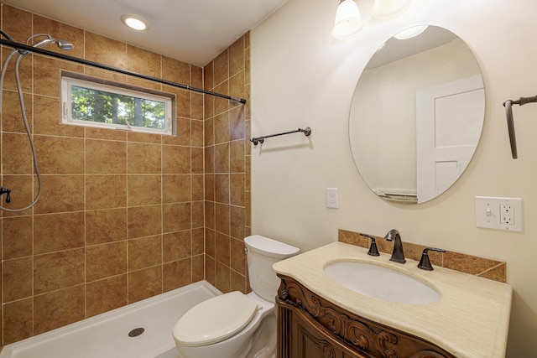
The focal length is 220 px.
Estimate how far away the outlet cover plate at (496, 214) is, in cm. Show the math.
Endpoints: (475, 214), (522, 214)
Physical span ~ 16.9 cm
Span in pixels = 522 - 475 = 47 px
Depth = focal length * physical span / span in pixels = 220 * 16.9 / 47 = 79.1 cm
